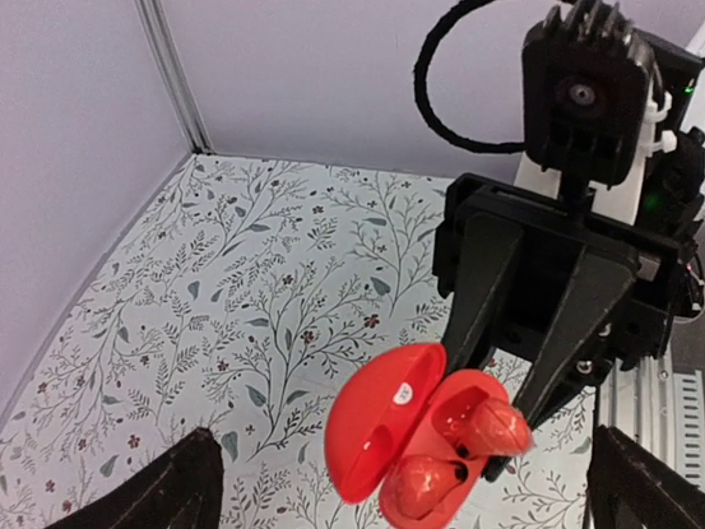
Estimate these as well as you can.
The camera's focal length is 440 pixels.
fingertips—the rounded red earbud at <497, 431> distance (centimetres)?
I estimate 2.2 centimetres.
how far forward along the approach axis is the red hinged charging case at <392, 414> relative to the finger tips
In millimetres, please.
Roughly 9 millimetres.
